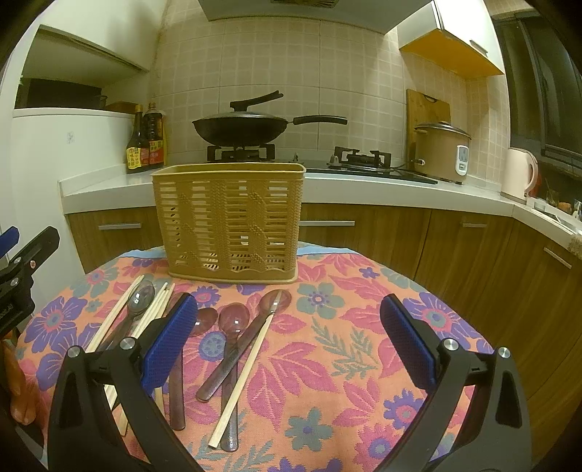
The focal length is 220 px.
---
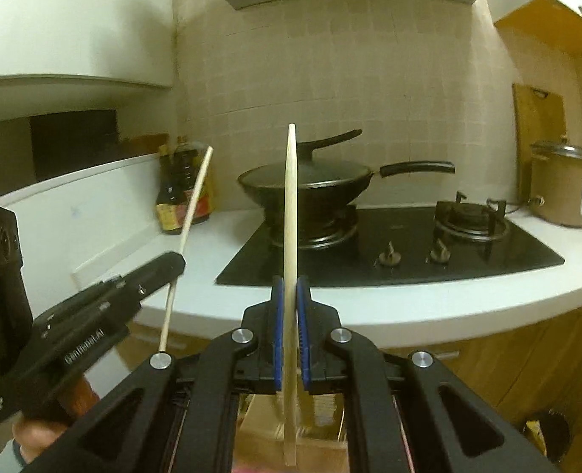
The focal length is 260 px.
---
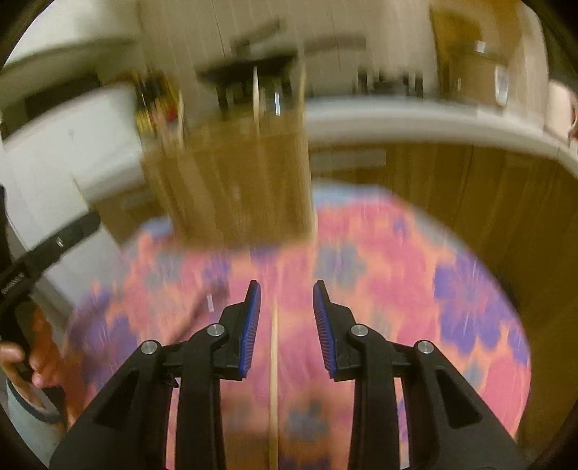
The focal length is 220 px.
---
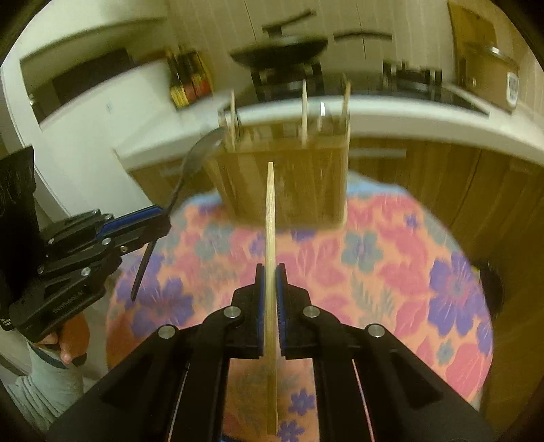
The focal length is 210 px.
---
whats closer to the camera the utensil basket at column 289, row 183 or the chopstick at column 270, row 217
The chopstick.
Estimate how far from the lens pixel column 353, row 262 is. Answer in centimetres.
25.5 cm.
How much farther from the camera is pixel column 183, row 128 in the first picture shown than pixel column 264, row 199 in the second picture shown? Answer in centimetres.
31.6 cm.
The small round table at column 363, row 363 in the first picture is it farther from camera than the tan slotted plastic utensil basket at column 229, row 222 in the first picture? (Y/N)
N.
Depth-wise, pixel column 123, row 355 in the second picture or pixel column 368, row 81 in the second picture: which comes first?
Pixel column 123, row 355 in the second picture.
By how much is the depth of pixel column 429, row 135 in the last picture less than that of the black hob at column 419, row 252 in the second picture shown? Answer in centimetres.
17.4 cm.
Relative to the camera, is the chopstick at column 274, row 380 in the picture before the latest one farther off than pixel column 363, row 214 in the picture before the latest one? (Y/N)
N.
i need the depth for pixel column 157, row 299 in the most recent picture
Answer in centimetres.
28.0 cm.
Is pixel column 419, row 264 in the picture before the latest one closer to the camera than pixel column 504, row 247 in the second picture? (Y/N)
Y.
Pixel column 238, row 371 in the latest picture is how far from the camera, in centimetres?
19.4 cm.
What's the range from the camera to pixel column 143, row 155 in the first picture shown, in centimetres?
66.7 cm.
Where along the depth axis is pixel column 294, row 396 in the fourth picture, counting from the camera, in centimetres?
16.4 cm.
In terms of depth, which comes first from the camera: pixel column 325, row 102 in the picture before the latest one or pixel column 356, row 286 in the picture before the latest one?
Pixel column 356, row 286 in the picture before the latest one.
